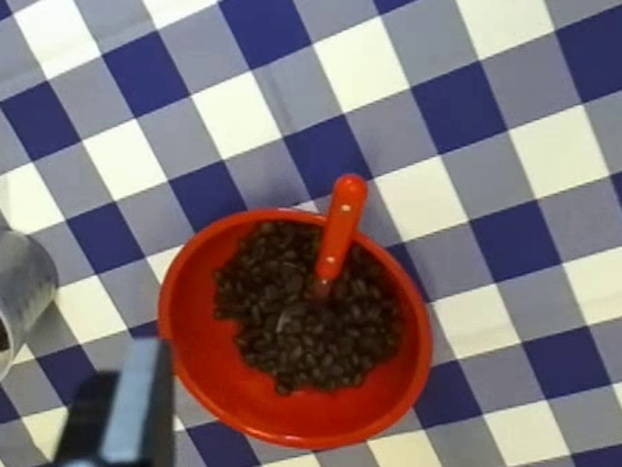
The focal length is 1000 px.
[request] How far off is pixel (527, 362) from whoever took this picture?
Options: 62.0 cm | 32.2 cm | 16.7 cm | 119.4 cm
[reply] 62.0 cm
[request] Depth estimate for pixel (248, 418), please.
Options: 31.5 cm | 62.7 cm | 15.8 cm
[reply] 62.7 cm
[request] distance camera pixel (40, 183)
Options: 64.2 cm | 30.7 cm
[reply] 64.2 cm
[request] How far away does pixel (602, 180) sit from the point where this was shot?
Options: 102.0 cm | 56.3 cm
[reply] 56.3 cm
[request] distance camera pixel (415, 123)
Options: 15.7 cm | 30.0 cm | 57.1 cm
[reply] 57.1 cm
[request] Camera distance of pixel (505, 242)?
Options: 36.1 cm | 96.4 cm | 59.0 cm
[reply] 59.0 cm
